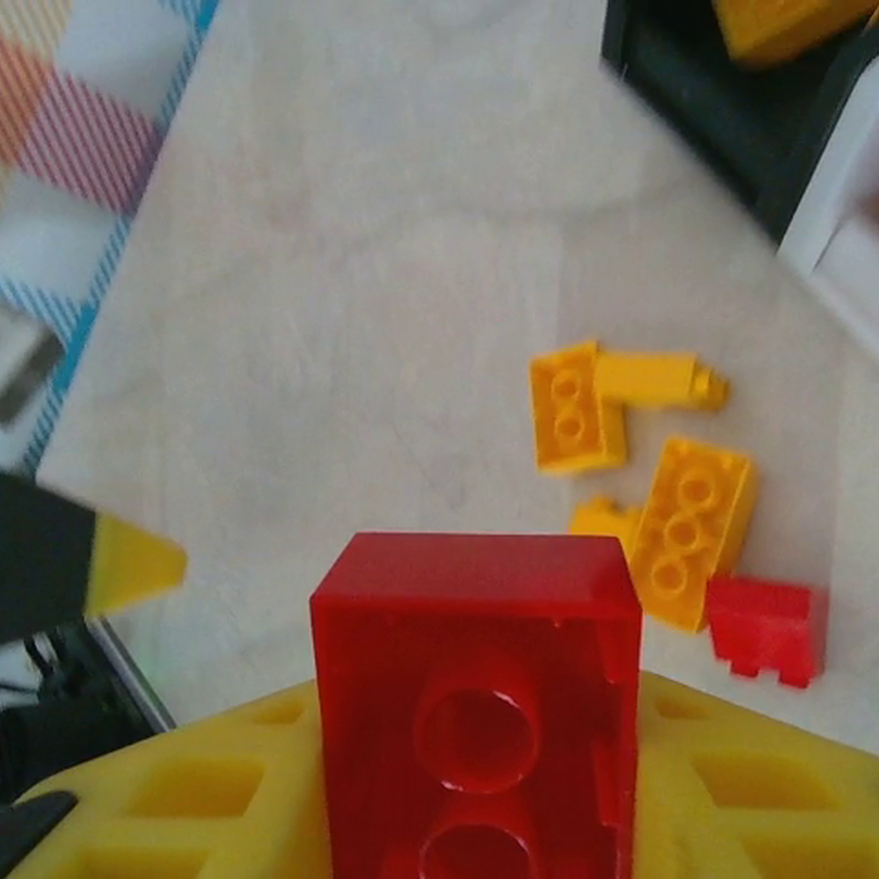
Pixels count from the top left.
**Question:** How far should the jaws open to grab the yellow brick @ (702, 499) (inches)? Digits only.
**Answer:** 1.4

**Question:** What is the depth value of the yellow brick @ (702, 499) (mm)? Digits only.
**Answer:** 254

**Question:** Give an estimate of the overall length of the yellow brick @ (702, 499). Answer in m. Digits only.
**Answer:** 0.062

